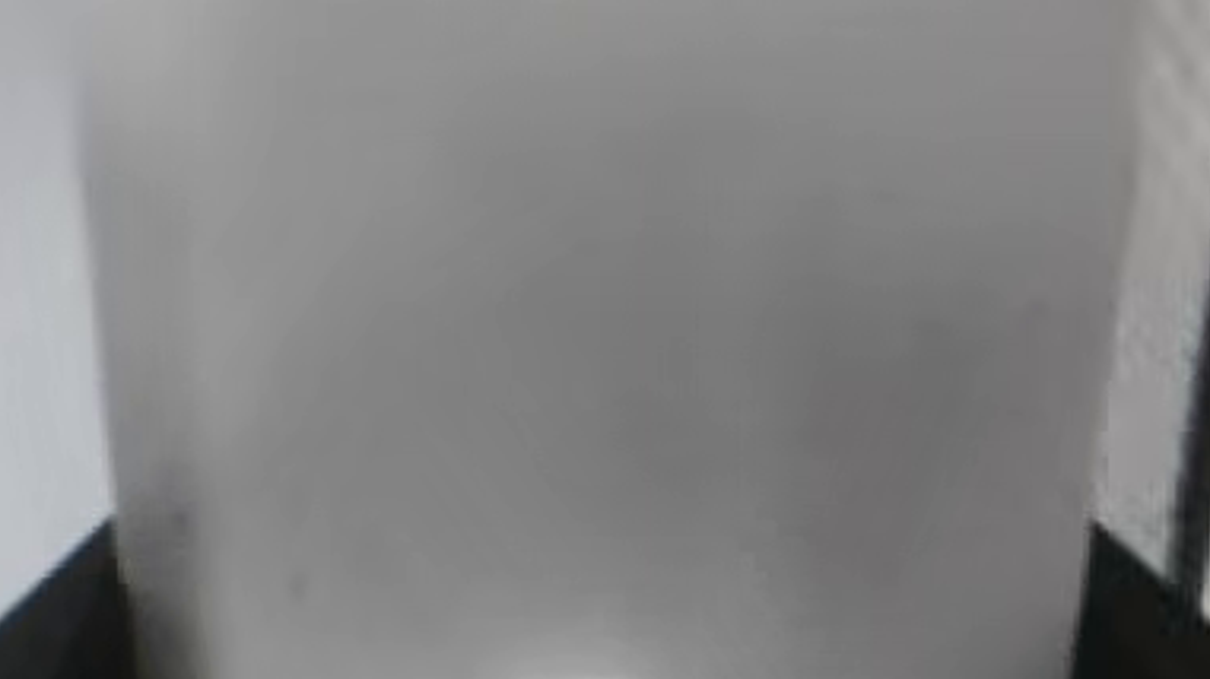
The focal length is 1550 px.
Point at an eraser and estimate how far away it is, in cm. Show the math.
Pixel: (601, 141)
Edge pixels: (112, 418), (1097, 418)
Size in pixels = 1097 - 112 = 985 px
True size ≈ 6.1 cm
Distance from the camera = focal length · true size / size in pixels = 1550 · 6.1 / 985 = 9.6 cm
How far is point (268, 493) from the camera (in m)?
0.10
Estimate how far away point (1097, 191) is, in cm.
9.1
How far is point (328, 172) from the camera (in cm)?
9.2
